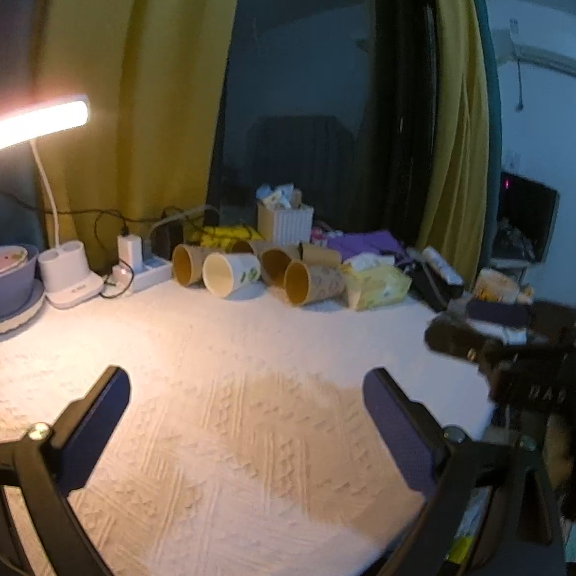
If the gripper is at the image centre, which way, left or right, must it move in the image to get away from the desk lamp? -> right
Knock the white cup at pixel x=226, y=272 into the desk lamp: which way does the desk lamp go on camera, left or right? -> left
